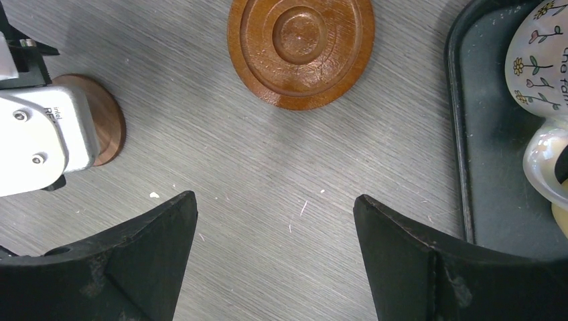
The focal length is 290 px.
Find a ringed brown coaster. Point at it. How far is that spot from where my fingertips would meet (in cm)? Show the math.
Where the fingertips would meet: pixel (274, 199), depth ~ 14.9 cm
Ringed brown coaster: pixel (301, 40), depth ~ 21.8 cm
Forward = object depth - fingertip depth = 21.8 - 14.9 = 6.9 cm
Right of the fingertips ~ 1.9 cm
Down from the fingertips ~ -11.1 cm
Distance = sqrt(forward**2 + right**2 + down**2) = sqrt(6.9**2 + 1.9**2 + (-11.1)**2) = 13.2 cm
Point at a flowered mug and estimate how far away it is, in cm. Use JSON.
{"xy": [537, 53], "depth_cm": 16.3}
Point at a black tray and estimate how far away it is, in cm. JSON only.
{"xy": [510, 224], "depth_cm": 23.8}
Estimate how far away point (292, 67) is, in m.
0.22
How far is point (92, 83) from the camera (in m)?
0.26
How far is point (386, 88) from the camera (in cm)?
22.3
